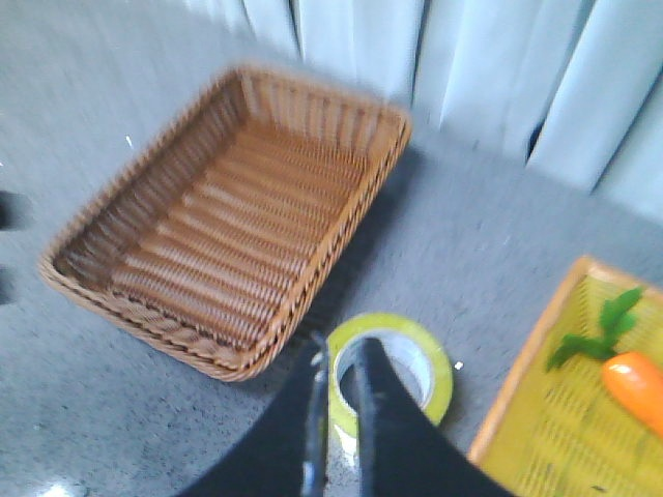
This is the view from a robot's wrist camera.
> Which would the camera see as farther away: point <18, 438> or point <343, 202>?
Point <343, 202>.
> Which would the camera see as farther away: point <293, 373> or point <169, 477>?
Point <169, 477>.
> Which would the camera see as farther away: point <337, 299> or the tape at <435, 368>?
Point <337, 299>.
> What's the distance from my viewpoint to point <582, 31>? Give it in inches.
17.8 inches.
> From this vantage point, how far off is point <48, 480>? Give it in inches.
16.0 inches.
